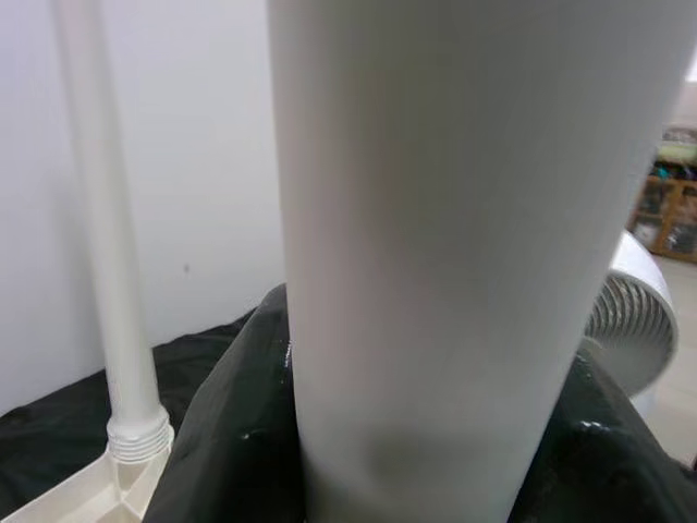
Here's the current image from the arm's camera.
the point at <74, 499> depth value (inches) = 15.4
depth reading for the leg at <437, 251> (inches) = 1.9
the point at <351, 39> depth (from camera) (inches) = 1.7
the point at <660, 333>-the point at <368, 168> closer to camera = point at <368, 168>
